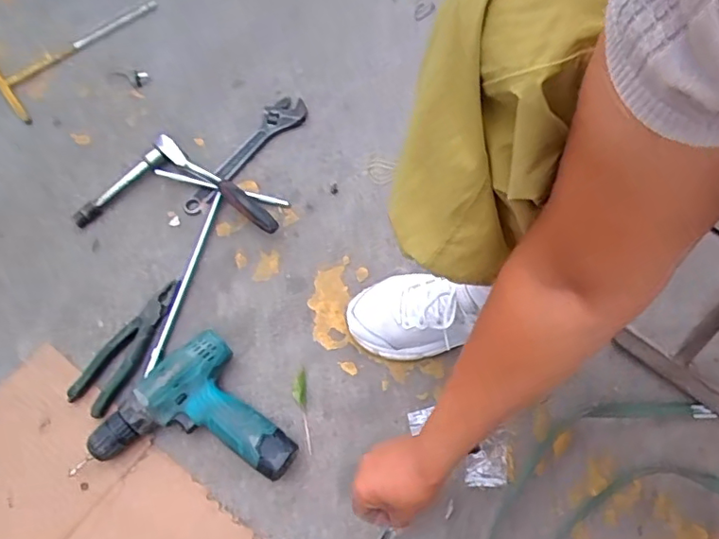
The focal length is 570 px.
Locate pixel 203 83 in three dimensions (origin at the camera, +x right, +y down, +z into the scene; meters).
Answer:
(-0.247, -0.295, 0.900)

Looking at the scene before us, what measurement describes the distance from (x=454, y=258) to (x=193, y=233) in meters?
0.47

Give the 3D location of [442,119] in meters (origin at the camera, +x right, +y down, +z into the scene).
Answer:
(0.052, -0.095, 0.358)

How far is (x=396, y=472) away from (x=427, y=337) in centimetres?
19.8

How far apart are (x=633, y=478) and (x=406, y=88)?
0.62 meters

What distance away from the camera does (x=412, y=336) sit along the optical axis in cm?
67.2

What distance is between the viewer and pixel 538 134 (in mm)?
310

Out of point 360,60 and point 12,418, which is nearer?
point 12,418

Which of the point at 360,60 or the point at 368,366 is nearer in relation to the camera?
the point at 368,366

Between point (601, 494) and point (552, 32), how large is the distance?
22.23 inches

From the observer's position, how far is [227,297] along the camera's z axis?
2.438 feet

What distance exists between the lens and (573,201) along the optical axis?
0.954 feet

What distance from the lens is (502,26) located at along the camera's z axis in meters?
0.29

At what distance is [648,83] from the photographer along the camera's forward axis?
0.22 m

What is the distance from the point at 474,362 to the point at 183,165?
55.6cm

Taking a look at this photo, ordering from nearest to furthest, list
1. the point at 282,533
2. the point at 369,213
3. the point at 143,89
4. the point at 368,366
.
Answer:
the point at 282,533, the point at 368,366, the point at 369,213, the point at 143,89

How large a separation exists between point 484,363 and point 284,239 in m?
0.43

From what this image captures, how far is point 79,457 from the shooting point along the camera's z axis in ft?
2.14

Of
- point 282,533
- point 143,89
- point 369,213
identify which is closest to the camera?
point 282,533

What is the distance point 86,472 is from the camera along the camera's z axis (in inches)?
25.36

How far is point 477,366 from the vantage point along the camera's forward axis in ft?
1.35

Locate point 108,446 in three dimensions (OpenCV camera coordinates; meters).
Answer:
(-0.278, 0.196, 0.627)
